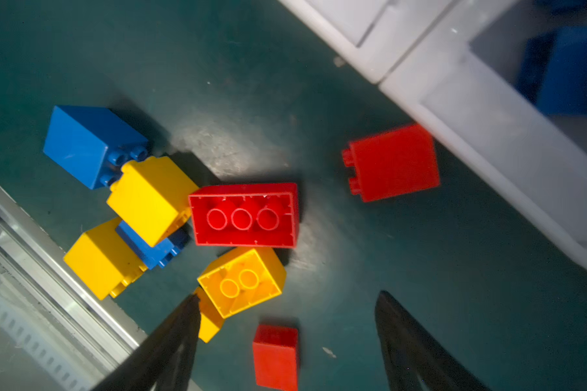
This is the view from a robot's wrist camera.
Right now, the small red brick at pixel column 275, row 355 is 9.2 cm from the gripper tips.
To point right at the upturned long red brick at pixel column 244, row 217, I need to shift 2.2 cm left and 1.0 cm up.
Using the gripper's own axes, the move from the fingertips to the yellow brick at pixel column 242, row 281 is 2.4 cm left, 2.9 cm down and 3.9 cm forward.
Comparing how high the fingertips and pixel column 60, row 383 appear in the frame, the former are higher.
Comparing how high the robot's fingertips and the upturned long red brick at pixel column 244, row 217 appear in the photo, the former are lower.
